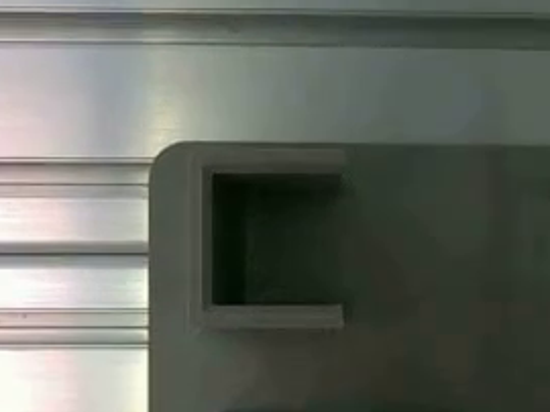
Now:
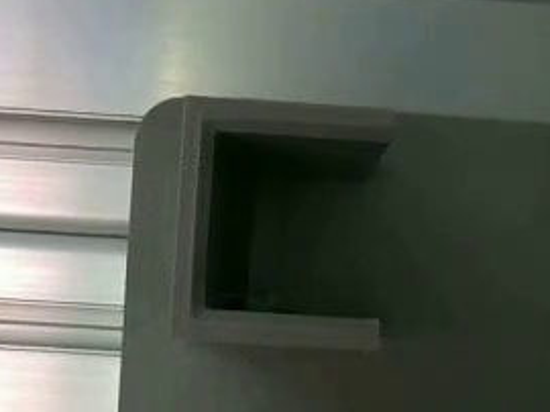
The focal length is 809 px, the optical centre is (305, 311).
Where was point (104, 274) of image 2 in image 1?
[130, 284]
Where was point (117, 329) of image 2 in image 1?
[143, 327]
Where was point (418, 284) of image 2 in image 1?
[377, 277]
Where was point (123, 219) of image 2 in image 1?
[142, 240]
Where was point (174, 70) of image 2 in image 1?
[175, 119]
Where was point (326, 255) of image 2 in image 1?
[303, 259]
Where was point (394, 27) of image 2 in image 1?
[346, 74]
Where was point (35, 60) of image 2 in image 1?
[64, 117]
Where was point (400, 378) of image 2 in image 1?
[367, 352]
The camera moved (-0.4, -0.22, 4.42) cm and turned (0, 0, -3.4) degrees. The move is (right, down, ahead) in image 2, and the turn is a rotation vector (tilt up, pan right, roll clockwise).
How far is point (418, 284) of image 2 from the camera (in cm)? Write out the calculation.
Match in image 1: (377, 277)
Lens distortion: small
Without the rotation = (377, 277) rotated by (0, 0, 3.4) degrees = (379, 281)
Parallax in x = 379 - 418 = -39 px
Pixels from centre = 379 - 305 = 74 px
Depth = (focal length * move right - pixels from centre * move ahead) / parallax = (809 * (-0.4) - 74 * 4.42) / (-39) = (-323.6 - 327.08) / (-39) = -650.68 / (-39) = 16.7 cm
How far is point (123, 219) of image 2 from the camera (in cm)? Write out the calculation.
Match in image 1: (142, 240)
Lens distortion: small
Without the rotation = (142, 240) rotated by (0, 0, 3.4) degrees = (146, 230)
Parallax in x = 146 - 123 = 23 px
Pixels from centre = 146 - 305 = -159 px
Depth = (focal length * move right - pixels from centre * move ahead) / parallax = (809 * (-0.4) - (-159) * 4.42) / 23 = (-323.6 - (-702.78)) / 23 = 379.18 / 23 = 16.5 cm
